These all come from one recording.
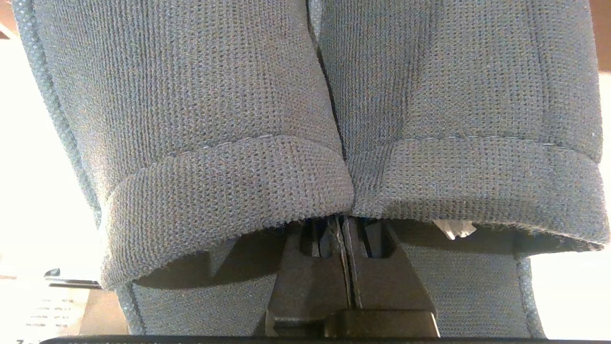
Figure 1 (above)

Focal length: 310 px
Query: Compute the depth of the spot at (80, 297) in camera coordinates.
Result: 40.4cm
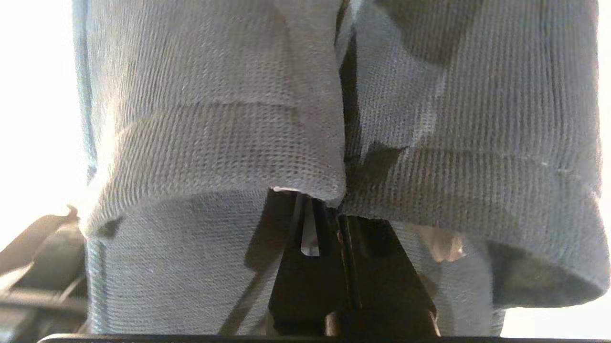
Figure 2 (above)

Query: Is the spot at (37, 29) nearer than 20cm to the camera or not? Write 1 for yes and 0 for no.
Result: 0
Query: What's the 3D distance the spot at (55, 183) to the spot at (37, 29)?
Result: 22.1cm
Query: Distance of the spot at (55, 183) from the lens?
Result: 46.2cm
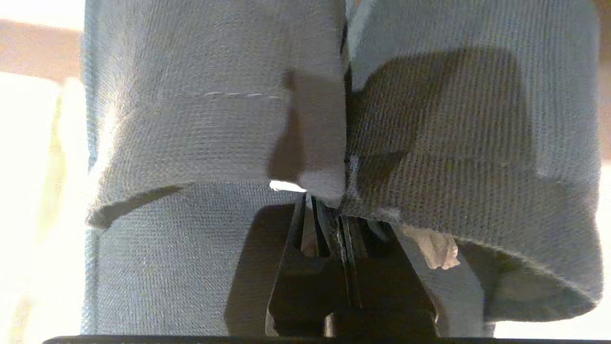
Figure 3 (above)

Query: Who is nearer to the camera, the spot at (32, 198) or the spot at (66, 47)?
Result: the spot at (66, 47)
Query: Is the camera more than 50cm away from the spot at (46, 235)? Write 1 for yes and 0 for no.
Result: 0
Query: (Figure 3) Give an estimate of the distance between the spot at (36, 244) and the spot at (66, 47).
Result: 19.8cm
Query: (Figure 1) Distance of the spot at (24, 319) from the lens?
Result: 39.5cm
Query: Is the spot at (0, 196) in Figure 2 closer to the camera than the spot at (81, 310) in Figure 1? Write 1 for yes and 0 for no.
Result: 0
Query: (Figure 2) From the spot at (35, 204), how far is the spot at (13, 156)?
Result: 8.2cm
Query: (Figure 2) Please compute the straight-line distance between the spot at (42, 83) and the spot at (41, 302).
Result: 27.3cm
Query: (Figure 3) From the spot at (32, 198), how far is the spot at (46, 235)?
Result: 3.7cm
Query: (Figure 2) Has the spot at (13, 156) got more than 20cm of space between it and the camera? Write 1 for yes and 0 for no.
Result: 1
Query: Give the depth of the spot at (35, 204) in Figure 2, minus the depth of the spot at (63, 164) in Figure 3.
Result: 19.7cm
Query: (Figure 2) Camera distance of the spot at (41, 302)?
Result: 35.1cm
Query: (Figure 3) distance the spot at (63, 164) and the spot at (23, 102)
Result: 6.6cm
